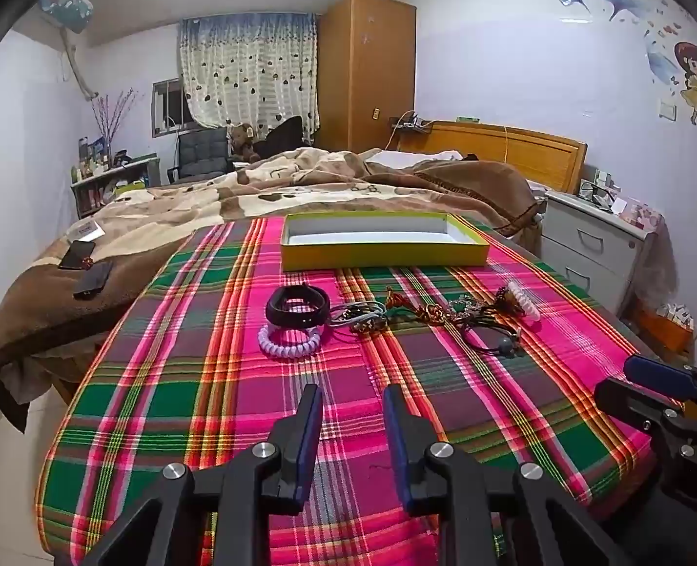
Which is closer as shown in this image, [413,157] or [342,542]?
[342,542]

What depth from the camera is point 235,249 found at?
433 mm

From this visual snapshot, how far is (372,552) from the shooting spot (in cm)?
9.7

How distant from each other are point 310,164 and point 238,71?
1.683 metres

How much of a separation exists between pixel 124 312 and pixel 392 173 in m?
1.169

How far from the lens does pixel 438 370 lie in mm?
215

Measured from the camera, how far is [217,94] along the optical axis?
212.8 cm

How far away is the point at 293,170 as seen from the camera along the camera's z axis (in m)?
1.428

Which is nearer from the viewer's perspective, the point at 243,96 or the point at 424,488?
the point at 424,488

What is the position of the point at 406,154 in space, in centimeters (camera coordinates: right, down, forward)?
(36.5, -82.7, 177.5)

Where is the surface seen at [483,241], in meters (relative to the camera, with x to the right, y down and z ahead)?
(0.194, -0.064, 0.400)

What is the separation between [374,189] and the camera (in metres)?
1.164

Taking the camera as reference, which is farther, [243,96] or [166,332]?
[243,96]

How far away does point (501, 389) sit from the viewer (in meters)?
0.194

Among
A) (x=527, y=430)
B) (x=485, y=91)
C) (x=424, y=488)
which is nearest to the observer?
(x=424, y=488)

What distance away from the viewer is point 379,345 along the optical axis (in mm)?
242

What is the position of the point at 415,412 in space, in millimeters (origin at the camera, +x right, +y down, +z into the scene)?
(43, 84, 178)

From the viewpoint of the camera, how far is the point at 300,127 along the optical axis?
253.2 cm

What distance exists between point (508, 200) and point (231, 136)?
2318mm

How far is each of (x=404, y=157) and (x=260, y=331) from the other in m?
1.756

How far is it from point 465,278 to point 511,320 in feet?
0.308

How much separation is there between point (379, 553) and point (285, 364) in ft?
0.497

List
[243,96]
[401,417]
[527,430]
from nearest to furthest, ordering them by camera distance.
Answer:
[401,417]
[527,430]
[243,96]
